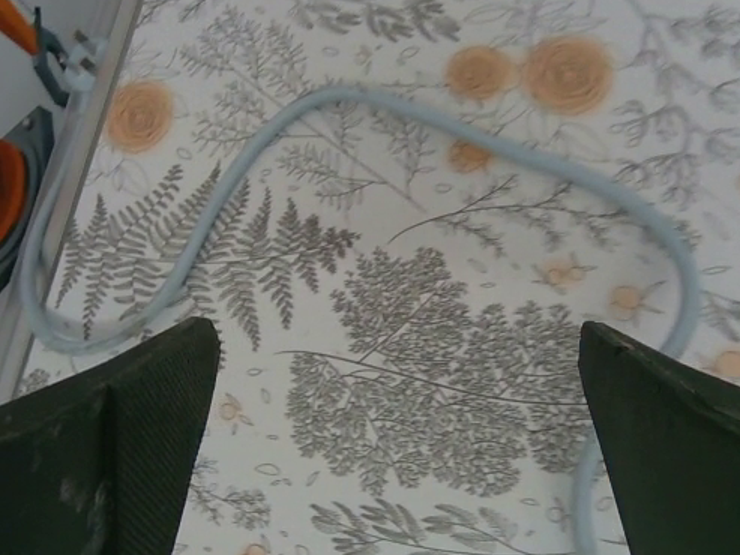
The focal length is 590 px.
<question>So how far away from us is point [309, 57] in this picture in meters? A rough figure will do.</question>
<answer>0.29 m from the camera.</answer>
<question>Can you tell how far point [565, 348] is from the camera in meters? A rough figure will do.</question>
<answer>0.25 m, roughly.</answer>
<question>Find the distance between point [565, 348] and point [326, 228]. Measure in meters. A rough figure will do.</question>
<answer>Approximately 0.12 m.</answer>
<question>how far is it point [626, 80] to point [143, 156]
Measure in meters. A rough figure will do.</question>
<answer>Approximately 0.24 m.</answer>
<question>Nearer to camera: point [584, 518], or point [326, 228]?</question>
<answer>Looks like point [584, 518].</answer>
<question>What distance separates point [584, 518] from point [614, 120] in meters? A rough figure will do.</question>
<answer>That's roughly 0.17 m.</answer>
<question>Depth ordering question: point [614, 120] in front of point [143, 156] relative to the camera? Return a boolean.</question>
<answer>True</answer>
